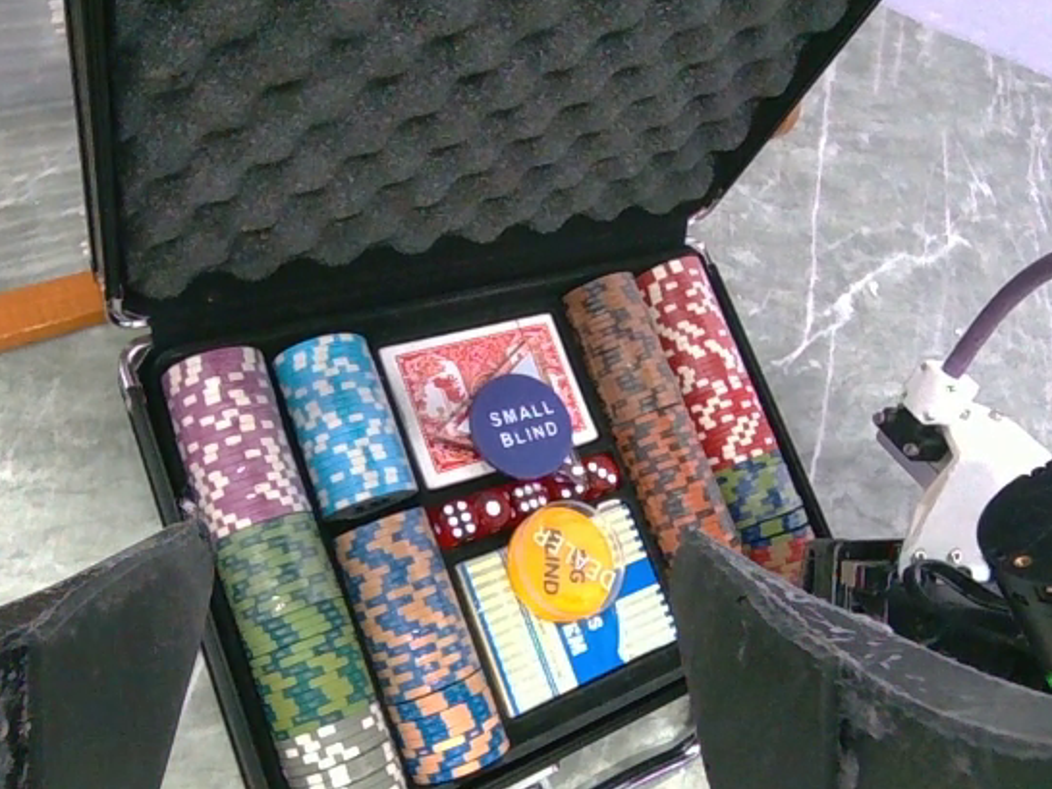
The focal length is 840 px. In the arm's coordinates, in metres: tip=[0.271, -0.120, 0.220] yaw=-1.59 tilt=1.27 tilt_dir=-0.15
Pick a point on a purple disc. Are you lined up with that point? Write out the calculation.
Purple disc: pixel (516, 413)
Spot straight below the gripper: (259, 639)
Error right in the picture: about 0.100 m
Error up in the picture: about 0.103 m
Picture right, in the arm's axes = (cos(yaw), sin(yaw)) = (cos(-1.59), sin(-1.59)) = (-0.019, -1.000)
Picture up, in the arm's axes = (-sin(yaw), cos(yaw)) = (1.000, -0.019)
Move = error right * picture right + error up * picture up = 0.100 * (-0.019, -1.000) + 0.103 * (1.000, -0.019) = (0.101, -0.102) m
Goal = tip + move = (0.271, -0.120) + (0.101, -0.102) = (0.372, -0.222) m
Distance to move = sqrt(0.101^2 + (-0.102)^2) = 0.144 m
Lined up (within 0.02 m)? 0.144 >= 0.02, so no
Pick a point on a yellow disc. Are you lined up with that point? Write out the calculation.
Yellow disc: pixel (560, 548)
Spot straight below the gripper: (259, 639)
Error right in the picture: about 0.122 m
Error up in the picture: about 0.045 m
Picture right, in the arm's axes = (cos(yaw), sin(yaw)) = (cos(-1.59), sin(-1.59)) = (-0.019, -1.000)
Picture up, in the arm's axes = (-sin(yaw), cos(yaw)) = (1.000, -0.019)
Move = error right * picture right + error up * picture up = 0.122 * (-0.019, -1.000) + 0.045 * (1.000, -0.019) = (0.043, -0.123) m
Goal = tip + move = (0.271, -0.120) + (0.043, -0.123) = (0.314, -0.243) m
Distance to move = sqrt(0.043^2 + (-0.123)^2) = 0.130 m
Lined up (within 0.02 m)? 0.130 >= 0.02, so no
